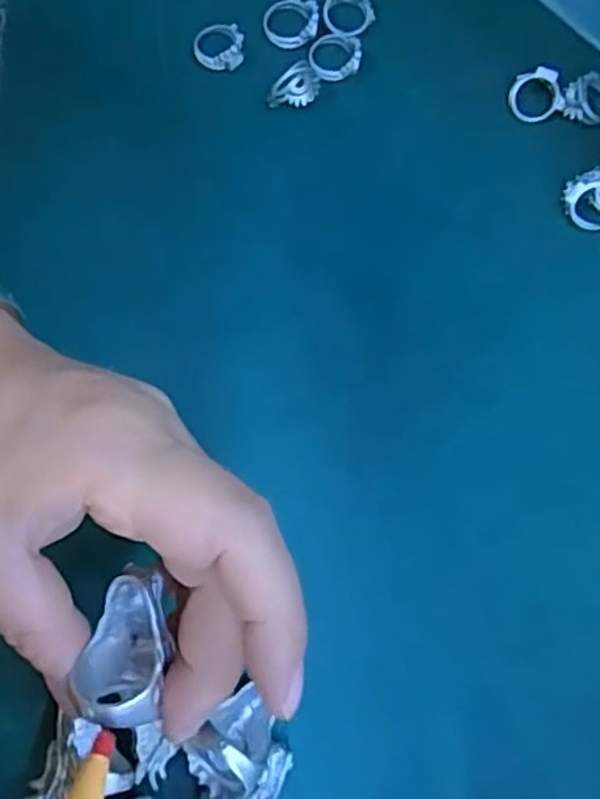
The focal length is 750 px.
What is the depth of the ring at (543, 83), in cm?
31.7
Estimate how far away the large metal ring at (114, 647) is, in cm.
19.3
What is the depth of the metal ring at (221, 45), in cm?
32.3
